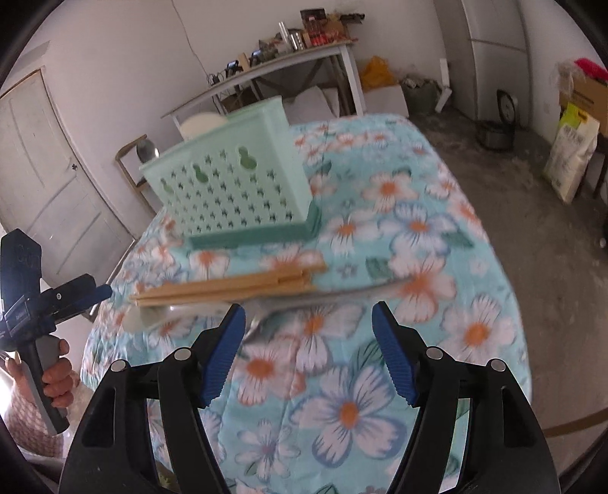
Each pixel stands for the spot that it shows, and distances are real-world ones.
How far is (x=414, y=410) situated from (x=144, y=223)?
1.929 meters

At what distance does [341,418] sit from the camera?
10.1 cm

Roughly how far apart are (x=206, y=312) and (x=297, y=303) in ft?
0.272

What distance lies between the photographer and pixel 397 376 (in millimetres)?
74

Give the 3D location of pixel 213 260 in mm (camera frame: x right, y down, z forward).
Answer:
(-96, 11, 218)

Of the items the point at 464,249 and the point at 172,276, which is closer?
the point at 464,249

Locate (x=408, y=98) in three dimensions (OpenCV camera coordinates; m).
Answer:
(0.780, -1.201, 1.462)

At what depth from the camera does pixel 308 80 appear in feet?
5.154

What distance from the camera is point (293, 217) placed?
20.6 centimetres

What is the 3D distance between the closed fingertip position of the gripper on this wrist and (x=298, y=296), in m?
0.039

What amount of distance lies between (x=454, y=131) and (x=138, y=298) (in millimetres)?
1867

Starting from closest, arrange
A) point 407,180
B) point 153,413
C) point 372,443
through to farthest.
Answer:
point 372,443
point 153,413
point 407,180

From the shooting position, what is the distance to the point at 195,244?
25.0cm

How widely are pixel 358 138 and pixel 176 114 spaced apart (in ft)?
4.448

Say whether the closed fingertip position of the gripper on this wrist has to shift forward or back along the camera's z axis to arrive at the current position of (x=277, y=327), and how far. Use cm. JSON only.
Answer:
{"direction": "forward", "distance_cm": 2.5}

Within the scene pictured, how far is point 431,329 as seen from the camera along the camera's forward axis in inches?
4.72

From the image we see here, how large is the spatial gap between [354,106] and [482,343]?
1808 millimetres

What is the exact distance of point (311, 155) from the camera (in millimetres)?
307

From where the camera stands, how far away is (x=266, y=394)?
12.1 centimetres

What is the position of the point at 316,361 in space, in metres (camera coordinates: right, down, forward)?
(0.004, 0.067, 0.130)

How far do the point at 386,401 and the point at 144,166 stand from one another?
0.279 metres

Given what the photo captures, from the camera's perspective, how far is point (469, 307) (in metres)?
0.118

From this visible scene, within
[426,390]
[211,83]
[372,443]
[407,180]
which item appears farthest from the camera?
[211,83]

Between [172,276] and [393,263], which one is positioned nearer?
[393,263]

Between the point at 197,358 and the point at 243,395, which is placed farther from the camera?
the point at 243,395

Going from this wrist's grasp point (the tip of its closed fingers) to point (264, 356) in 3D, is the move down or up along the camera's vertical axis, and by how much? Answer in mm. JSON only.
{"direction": "down", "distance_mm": 34}

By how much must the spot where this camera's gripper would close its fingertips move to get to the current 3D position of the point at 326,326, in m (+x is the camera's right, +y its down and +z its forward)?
(0.009, 0.013, 0.015)
